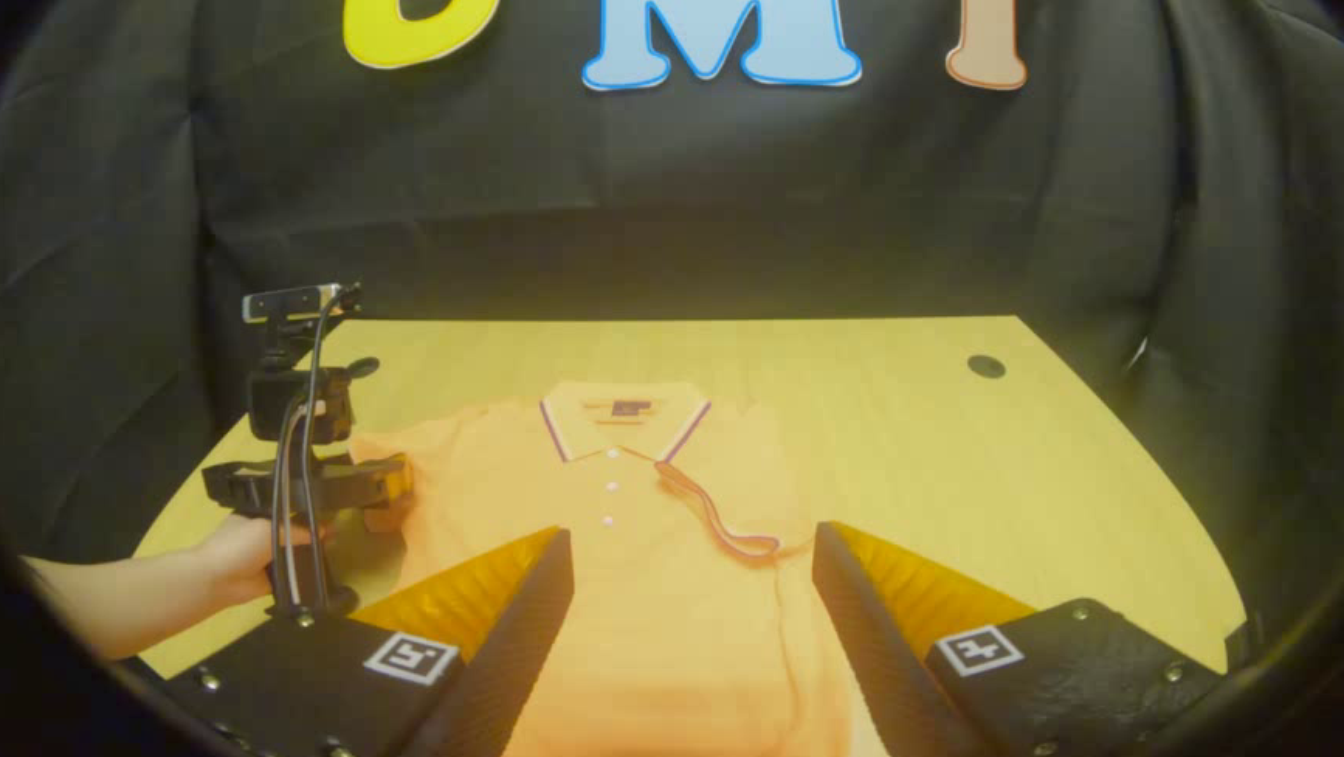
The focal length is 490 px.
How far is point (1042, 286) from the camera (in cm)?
64.4
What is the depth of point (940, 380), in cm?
52.8
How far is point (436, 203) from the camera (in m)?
0.614
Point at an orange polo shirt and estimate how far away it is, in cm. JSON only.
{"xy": [730, 686], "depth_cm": 23.0}
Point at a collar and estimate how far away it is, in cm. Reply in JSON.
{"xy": [662, 407], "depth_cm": 50.0}
